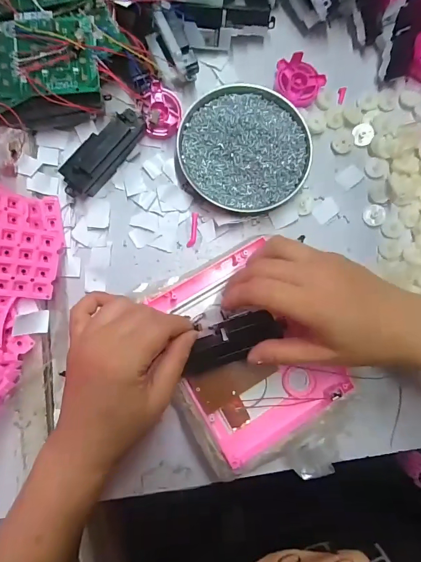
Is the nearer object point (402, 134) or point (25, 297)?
point (25, 297)

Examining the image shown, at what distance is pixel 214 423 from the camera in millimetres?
314

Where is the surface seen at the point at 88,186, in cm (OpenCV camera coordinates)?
(-11.9, -9.2, 34.4)

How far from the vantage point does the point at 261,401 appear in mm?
324

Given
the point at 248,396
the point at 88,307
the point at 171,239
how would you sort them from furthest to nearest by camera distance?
the point at 171,239
the point at 248,396
the point at 88,307

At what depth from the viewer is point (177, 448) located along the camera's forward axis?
1.124 ft

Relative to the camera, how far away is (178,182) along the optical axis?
371mm

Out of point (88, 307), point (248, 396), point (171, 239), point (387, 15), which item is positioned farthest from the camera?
point (387, 15)

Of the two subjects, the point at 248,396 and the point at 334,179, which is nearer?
the point at 248,396

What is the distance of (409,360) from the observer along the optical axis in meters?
0.237

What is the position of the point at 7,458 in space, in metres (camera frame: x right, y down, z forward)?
(-0.181, 0.158, 0.315)

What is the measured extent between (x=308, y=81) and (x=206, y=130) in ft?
0.421

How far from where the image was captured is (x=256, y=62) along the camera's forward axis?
0.407 m

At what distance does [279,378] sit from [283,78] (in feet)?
1.038

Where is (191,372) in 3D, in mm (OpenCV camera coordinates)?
(-16, 81, 315)

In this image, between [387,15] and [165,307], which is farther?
[387,15]

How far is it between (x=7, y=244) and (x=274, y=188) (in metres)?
0.252

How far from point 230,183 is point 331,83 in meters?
0.178

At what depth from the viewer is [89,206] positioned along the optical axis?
0.362 m

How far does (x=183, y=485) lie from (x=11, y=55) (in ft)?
1.417

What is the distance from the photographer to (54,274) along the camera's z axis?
315 millimetres

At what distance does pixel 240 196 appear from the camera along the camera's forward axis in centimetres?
36.4

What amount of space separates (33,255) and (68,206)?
7.5 cm
